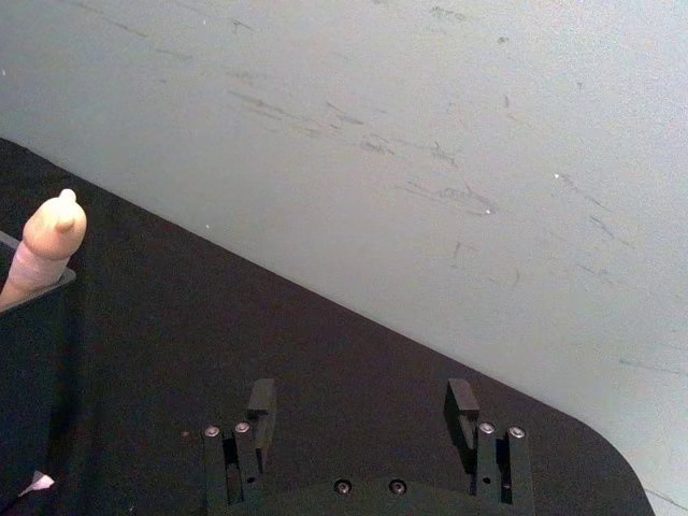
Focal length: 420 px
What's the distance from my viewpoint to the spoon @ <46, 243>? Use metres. I'd say 0.140 metres.
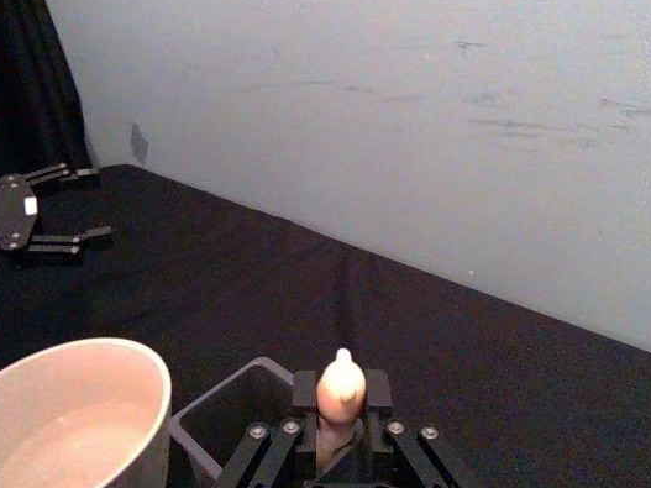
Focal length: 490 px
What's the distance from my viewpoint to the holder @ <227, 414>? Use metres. I'd say 0.212 metres.
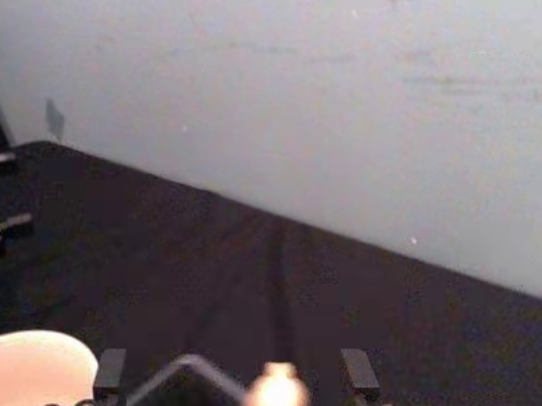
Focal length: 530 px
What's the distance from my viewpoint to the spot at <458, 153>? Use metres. I'd say 0.414 metres.
